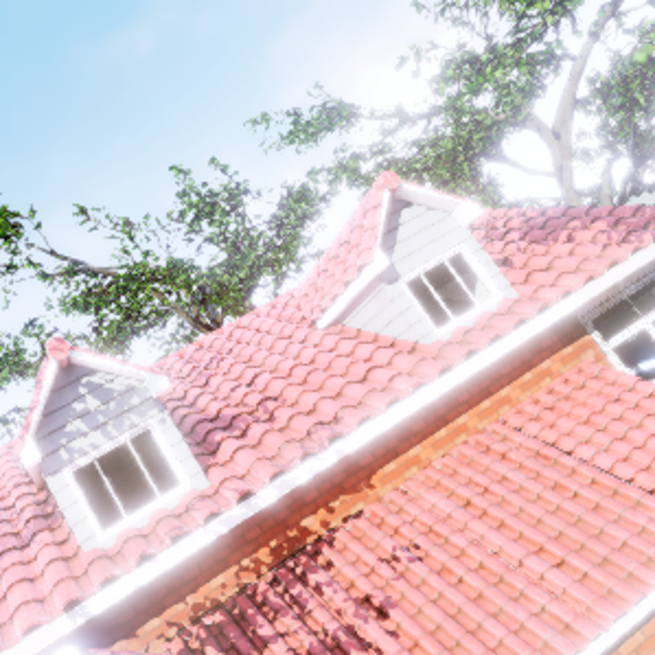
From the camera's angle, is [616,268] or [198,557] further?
[616,268]

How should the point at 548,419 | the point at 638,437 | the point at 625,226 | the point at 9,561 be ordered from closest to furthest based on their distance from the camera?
the point at 9,561 → the point at 638,437 → the point at 548,419 → the point at 625,226

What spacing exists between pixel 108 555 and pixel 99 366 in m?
2.54

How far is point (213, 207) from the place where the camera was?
19.4 meters

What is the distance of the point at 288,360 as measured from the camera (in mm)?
12606

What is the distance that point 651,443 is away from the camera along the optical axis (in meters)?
10.4

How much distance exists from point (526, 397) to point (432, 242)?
9.39 feet

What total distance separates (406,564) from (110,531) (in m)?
3.84

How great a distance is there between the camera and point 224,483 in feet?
30.9

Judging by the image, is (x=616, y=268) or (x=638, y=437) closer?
(x=638, y=437)

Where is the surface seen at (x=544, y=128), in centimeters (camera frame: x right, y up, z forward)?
(623, 599, 2284)

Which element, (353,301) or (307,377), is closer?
(307,377)

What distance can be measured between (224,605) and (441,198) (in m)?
7.21

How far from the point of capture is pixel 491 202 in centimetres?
2056

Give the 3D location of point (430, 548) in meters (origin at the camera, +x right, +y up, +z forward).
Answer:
(1.23, -2.83, 9.43)

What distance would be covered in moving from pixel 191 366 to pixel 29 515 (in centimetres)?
462

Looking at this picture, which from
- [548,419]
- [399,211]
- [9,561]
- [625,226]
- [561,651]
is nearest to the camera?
[561,651]

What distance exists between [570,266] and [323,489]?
577cm

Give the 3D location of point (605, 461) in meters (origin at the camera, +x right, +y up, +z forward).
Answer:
(3.54, -1.77, 10.26)

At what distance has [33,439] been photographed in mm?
8992

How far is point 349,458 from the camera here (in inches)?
411

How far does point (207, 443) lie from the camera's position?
35.4 feet

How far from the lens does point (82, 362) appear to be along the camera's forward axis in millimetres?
9386
